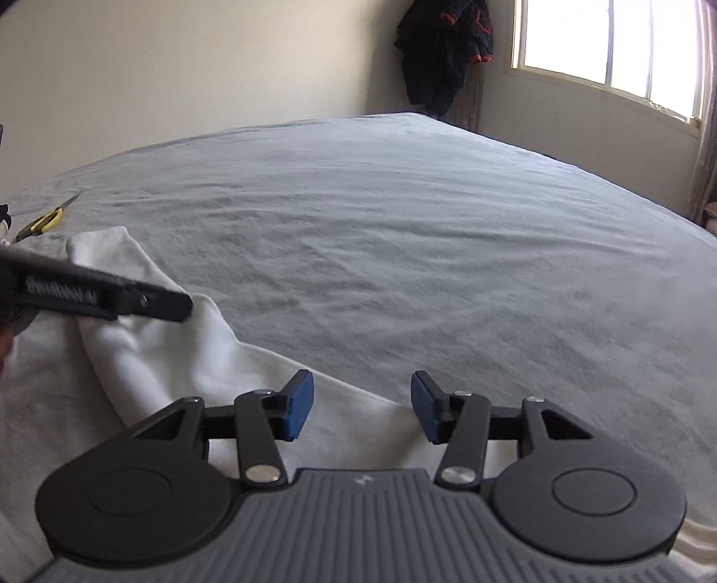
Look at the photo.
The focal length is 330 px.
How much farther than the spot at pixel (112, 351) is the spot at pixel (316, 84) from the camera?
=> approx. 1540 millimetres
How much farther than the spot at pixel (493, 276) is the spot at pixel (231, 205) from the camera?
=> approx. 107 millimetres
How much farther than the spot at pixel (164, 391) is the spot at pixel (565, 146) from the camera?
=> approx. 1601 millimetres
